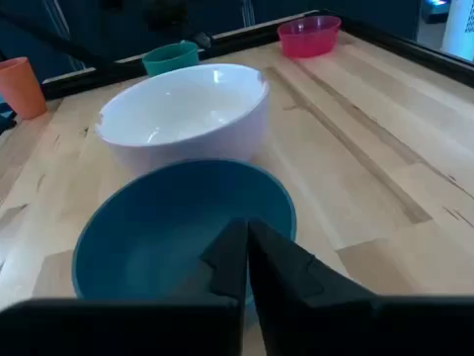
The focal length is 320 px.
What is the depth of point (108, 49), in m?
1.43
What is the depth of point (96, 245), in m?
0.23
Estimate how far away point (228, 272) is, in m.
0.07
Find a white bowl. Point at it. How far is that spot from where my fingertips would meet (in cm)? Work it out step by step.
Where the fingertips would meet: pixel (248, 232), depth ≈ 10.9 cm
White bowl: pixel (190, 115), depth ≈ 41.1 cm
Ahead = object depth − fingertip depth = 41.1 − 10.9 = 30.2 cm
Right of the fingertips ≈ -4.6 cm
Down from the fingertips ≈ -9.8 cm
Distance = √(ahead² + right² + down²) = √(30.2² + (-4.6)² + (-9.8)²) = 32.1 cm
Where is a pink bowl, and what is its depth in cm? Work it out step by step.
Location: (308, 35)
Edge pixels: (281, 42), (337, 31)
Size in the image = √((337 − 281)² + (42 − 31)²) = 57 px
Actual size ≈ 10.2 cm
Depth = focal length × actual size / size in the image = 320 × 10.2 / 57 = 57.3 cm
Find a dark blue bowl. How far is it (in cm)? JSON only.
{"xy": [152, 227], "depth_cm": 27.0}
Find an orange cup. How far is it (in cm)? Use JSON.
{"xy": [9, 74], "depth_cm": 57.9}
